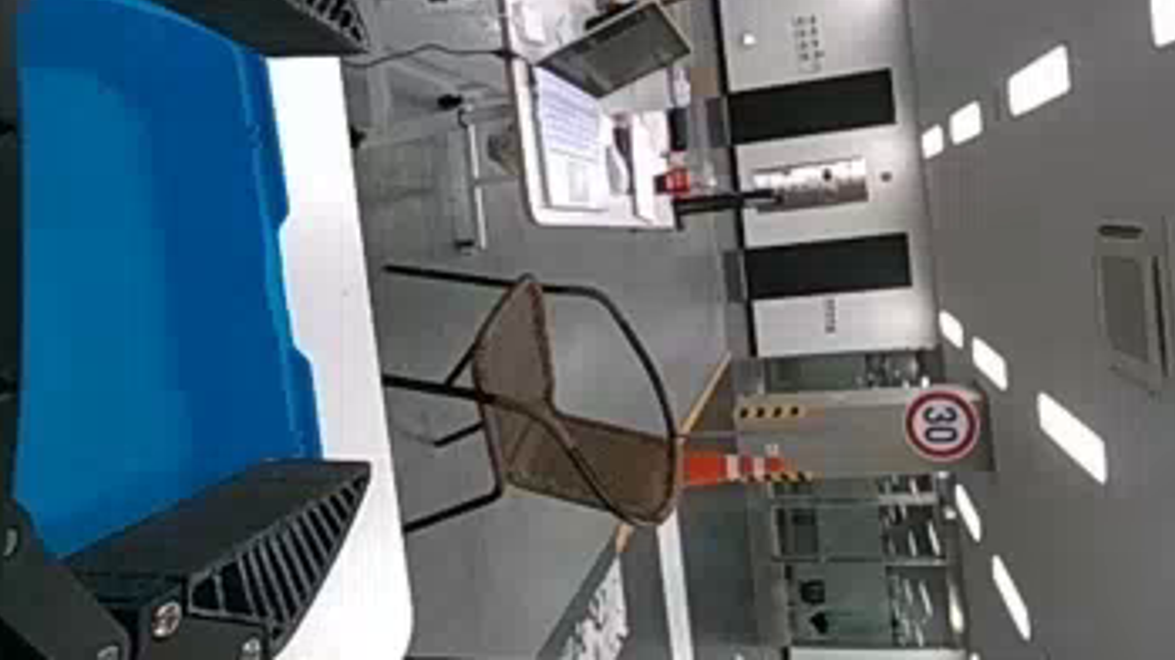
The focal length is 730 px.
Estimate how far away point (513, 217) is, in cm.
291.3
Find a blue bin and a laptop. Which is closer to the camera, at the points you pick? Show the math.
Blue bin: at (170, 392), depth ≈ 42.5 cm
Laptop: at (634, 45), depth ≈ 134.8 cm
Depths: 42.5 < 134.8
Closer to the camera: blue bin
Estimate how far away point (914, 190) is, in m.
9.152
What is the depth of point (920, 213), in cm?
920.9
